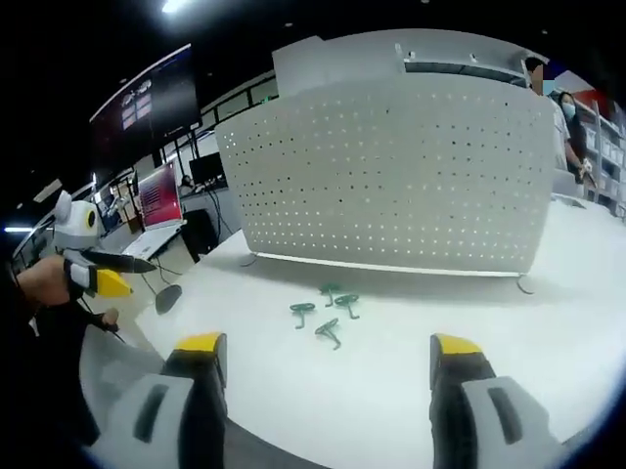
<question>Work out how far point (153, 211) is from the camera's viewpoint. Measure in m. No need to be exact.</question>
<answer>~0.66 metres</answer>
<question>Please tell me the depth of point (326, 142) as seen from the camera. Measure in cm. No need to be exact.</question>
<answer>~33 centimetres</answer>
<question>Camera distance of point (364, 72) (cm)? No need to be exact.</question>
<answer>~199 centimetres</answer>
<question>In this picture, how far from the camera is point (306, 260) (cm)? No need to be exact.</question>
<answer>~51 centimetres</answer>
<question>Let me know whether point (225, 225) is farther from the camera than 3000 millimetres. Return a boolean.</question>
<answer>false</answer>
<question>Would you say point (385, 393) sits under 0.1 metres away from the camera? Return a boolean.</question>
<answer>false</answer>
